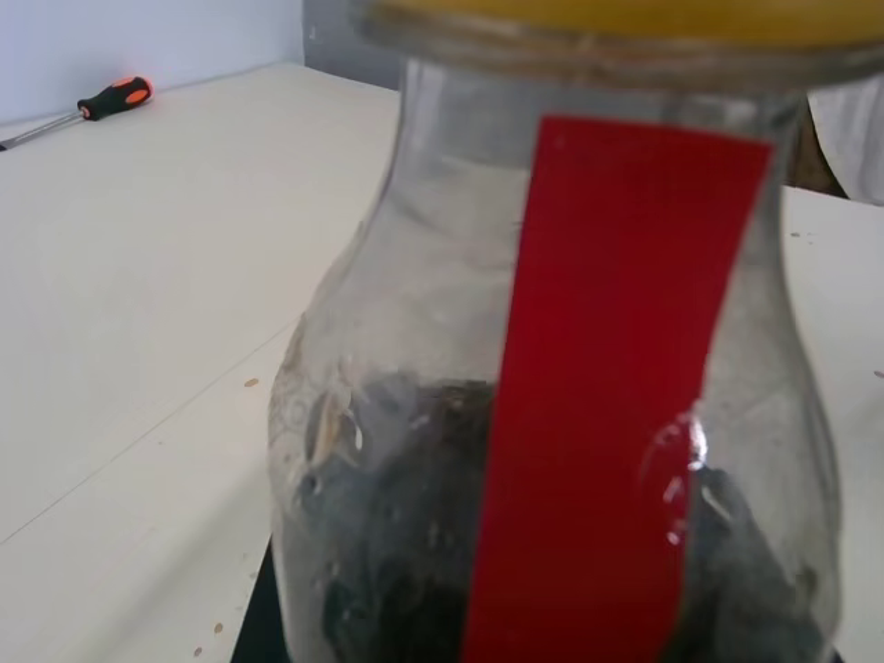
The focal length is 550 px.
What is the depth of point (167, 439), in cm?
22.8
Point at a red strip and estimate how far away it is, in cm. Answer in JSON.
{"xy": [608, 387], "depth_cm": 7.8}
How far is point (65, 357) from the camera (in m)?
0.259
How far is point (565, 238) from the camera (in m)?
0.077
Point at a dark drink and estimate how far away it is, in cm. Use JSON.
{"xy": [413, 579], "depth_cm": 8.6}
